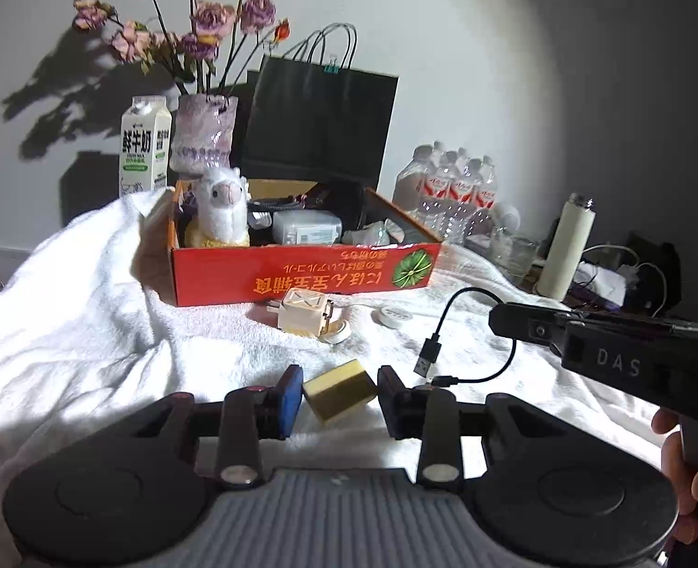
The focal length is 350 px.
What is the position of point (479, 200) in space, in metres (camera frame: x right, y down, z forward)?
(0.288, -0.184, 0.713)

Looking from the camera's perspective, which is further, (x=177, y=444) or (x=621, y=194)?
(x=621, y=194)

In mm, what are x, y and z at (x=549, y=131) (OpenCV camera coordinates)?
(503, -380, 699)

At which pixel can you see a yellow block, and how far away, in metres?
(339, 390), 0.140 metres

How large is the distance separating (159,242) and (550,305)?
1.719 feet

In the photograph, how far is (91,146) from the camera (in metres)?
0.58

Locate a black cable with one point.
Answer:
[430,350]

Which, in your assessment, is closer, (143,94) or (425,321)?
(425,321)

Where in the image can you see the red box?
(298, 280)

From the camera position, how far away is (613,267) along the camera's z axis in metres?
0.75

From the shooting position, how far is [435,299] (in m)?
0.44

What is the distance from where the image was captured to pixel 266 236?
0.46 metres

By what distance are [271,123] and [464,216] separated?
17.50 inches

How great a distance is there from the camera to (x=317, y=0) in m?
0.52

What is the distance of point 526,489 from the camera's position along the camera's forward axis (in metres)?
0.05

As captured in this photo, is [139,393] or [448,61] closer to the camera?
[139,393]

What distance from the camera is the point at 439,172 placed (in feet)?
2.32

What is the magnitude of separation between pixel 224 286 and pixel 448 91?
619 mm

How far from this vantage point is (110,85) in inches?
20.84

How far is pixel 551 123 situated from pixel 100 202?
43.53 inches
